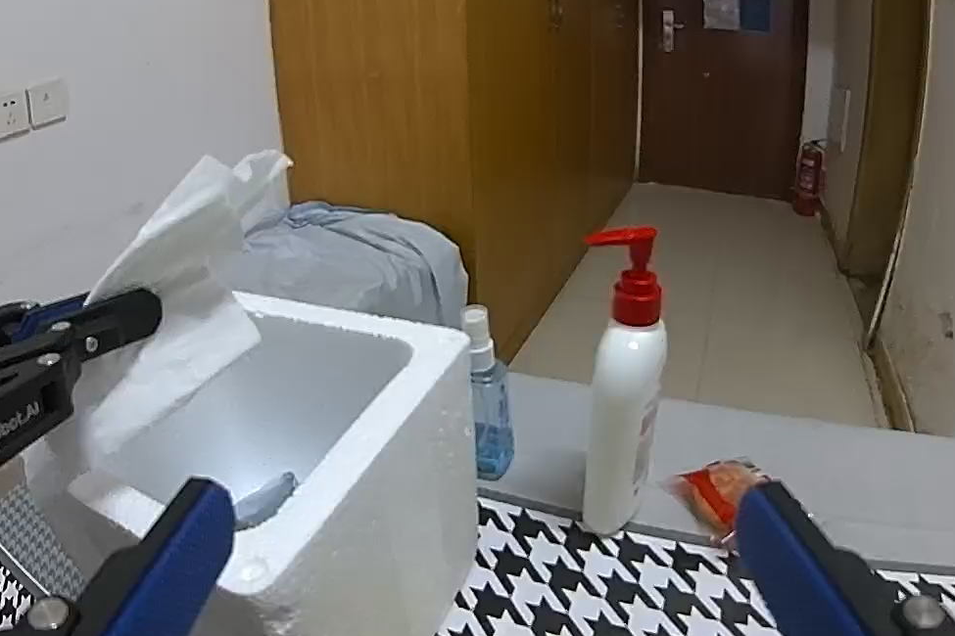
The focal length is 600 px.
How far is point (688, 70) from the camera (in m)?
3.306
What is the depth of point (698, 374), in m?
1.839
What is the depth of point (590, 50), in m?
2.315
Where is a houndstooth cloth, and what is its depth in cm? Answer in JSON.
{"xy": [640, 603], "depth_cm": 32.0}
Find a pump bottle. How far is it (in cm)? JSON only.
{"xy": [626, 419], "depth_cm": 32.8}
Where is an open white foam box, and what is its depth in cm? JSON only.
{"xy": [325, 507], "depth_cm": 19.1}
